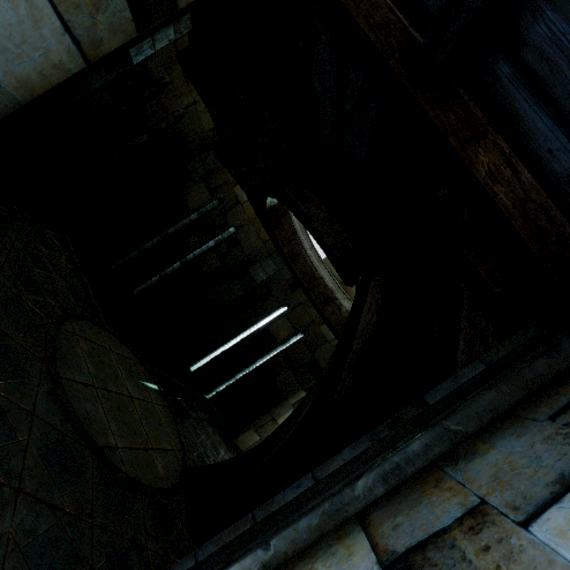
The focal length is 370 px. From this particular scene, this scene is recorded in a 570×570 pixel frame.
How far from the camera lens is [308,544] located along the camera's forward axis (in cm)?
164

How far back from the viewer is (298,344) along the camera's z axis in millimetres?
10507

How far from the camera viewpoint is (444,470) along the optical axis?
1.60 m

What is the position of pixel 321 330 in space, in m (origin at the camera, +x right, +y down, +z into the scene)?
(1.00, 1.36, 10.57)

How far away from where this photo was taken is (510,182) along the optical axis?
2.17 meters

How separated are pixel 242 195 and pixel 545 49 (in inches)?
339

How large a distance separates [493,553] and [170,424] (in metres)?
7.03

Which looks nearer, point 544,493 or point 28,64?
point 544,493

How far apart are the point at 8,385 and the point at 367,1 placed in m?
4.66

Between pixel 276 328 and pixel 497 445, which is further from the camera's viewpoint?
pixel 276 328

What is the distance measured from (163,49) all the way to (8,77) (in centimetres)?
429

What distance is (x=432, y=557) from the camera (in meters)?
1.17

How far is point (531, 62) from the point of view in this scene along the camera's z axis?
189cm

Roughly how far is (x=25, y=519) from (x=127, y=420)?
8.82 feet

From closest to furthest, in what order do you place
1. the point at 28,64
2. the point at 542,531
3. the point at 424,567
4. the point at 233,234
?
the point at 542,531 → the point at 424,567 → the point at 28,64 → the point at 233,234

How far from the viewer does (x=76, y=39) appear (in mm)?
2467

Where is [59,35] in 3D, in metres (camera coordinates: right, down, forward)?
(-1.44, -1.57, 2.38)

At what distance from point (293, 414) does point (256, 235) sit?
6.33 m

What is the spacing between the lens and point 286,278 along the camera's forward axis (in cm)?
1089

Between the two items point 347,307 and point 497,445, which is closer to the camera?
point 497,445

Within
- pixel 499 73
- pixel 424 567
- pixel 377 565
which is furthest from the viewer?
pixel 499 73

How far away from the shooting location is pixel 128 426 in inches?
219

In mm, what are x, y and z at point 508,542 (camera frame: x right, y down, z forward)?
(646, 755, 1060)
